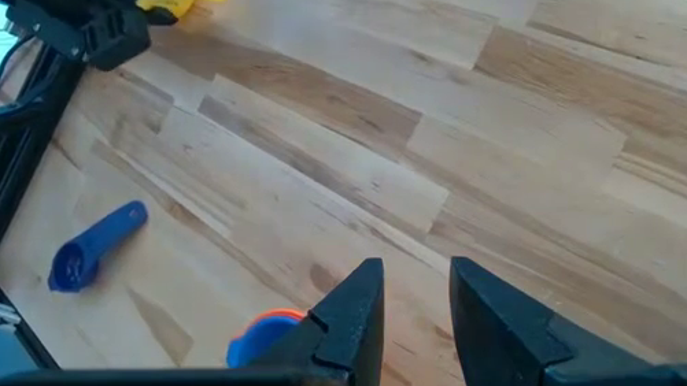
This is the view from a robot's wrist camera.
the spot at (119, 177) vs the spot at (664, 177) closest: spot at (664, 177)
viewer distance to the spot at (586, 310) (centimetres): 26.5
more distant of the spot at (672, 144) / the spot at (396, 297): spot at (396, 297)
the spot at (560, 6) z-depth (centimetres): 30.7
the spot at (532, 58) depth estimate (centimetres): 31.0
